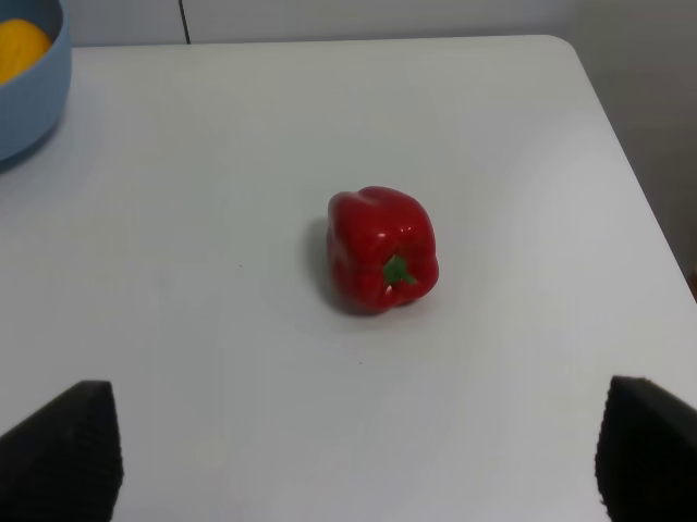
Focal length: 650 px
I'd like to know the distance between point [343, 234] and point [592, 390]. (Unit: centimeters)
18.8 centimeters.

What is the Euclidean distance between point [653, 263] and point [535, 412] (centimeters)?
16.3 centimeters.

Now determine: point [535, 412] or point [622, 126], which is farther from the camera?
Point [622, 126].

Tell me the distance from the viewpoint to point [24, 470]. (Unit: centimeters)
8.6 centimeters.

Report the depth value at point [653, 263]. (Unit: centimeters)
48.8 centimeters.

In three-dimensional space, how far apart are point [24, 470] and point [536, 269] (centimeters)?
43.9 centimeters.

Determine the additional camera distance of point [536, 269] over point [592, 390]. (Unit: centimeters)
6.5 centimeters.

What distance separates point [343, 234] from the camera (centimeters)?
43.1 centimeters.

